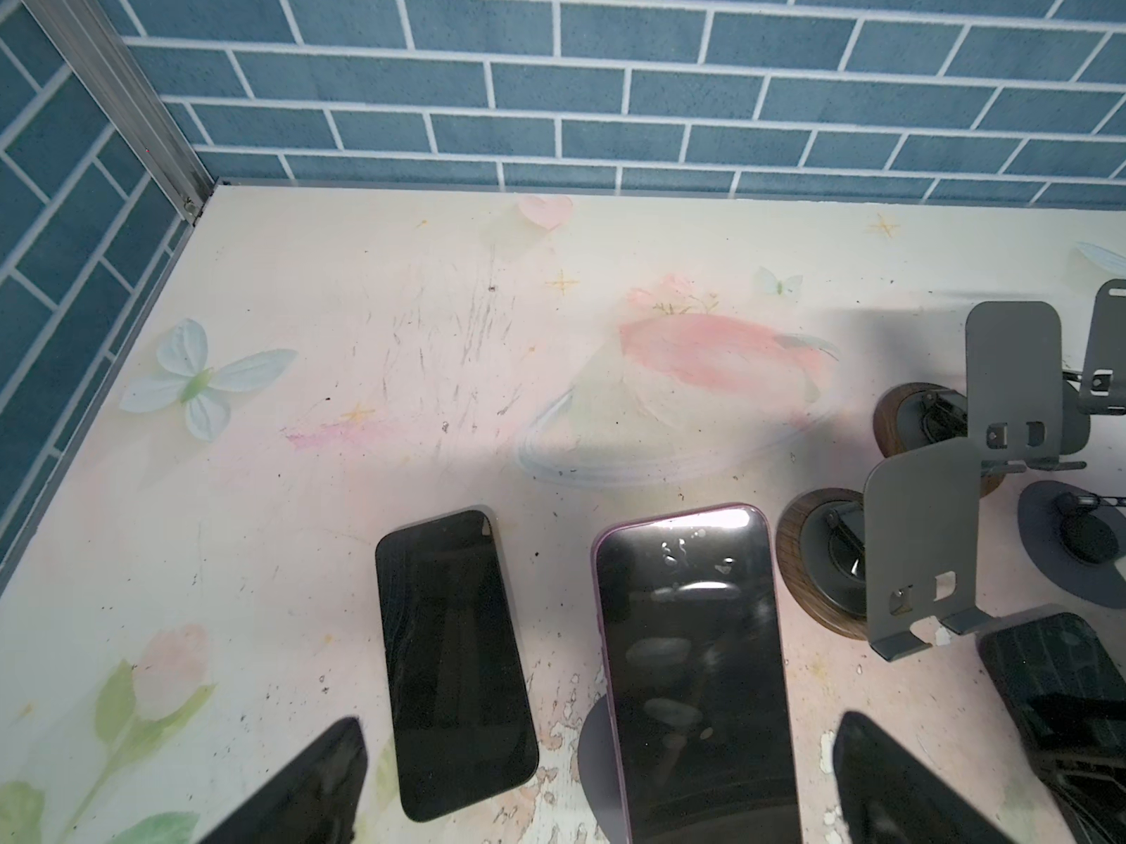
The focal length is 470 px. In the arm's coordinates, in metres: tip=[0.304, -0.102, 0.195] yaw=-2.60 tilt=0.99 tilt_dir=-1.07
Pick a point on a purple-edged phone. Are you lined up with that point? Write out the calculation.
Purple-edged phone: at (692, 658)
Where the gripper would land, going straight down: (567, 747)
Offset right in the image ~ 0.044 m
Offset up in the image ~ 0.026 m
Image right, in the arm's axes = (cos(yaw), sin(yaw)) = (cos(-2.60), sin(-2.60)) = (-0.857, -0.516)
Image up, in the arm's axes = (-sin(yaw), cos(yaw)) = (0.516, -0.857)
Move = offset right * image right + offset up * image up = 0.044 * (-0.857, -0.516) + 0.026 * (0.516, -0.857) = (-0.024, -0.045) m
New position = tip + move = (0.304, -0.102) + (-0.024, -0.045) = (0.280, -0.147) m
Length of the move = sqrt((-0.024)**2 + (-0.045)**2) = 0.051 m
Lined up (within 0.02 m)? 0.051 >= 0.02, so no
